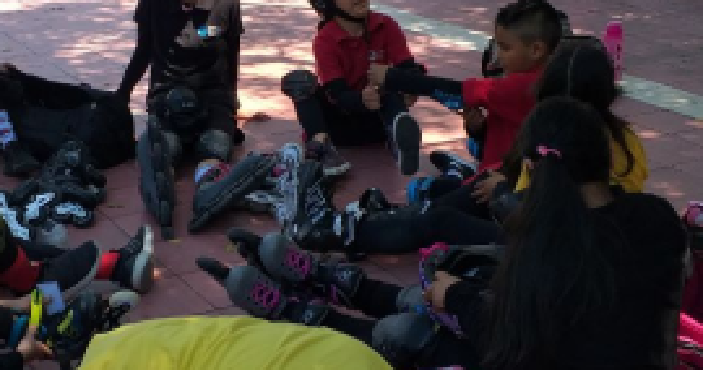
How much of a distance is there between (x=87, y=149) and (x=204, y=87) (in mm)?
667

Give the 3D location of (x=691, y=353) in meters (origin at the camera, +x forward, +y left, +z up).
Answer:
(3.69, -1.01, -0.50)

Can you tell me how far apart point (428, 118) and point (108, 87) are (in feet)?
6.66

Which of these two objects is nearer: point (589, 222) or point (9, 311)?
point (589, 222)

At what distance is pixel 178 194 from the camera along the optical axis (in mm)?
5559

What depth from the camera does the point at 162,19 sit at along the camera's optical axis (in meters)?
5.81

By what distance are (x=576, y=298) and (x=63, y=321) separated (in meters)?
1.64

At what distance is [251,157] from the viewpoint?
207 inches

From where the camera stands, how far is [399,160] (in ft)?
18.2

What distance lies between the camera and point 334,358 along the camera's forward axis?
88.6 inches

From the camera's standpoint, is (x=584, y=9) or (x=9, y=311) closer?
(x=9, y=311)

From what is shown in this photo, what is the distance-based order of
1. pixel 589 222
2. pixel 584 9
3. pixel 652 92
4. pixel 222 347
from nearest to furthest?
pixel 222 347
pixel 589 222
pixel 652 92
pixel 584 9

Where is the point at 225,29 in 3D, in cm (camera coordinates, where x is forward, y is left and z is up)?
(585, 63, 77)

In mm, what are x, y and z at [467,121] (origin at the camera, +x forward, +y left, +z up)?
(5034, -477, 266)

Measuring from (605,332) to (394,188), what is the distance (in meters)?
2.51

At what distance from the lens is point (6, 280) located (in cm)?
417

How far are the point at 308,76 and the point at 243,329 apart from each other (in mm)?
3342

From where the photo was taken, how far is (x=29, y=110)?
5.82 metres

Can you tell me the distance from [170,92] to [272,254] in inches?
71.5

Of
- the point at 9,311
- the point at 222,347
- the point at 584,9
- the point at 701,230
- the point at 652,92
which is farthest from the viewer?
the point at 584,9

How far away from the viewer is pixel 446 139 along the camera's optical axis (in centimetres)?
627

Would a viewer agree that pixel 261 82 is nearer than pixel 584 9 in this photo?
Yes

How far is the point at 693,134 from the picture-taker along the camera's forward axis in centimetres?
629
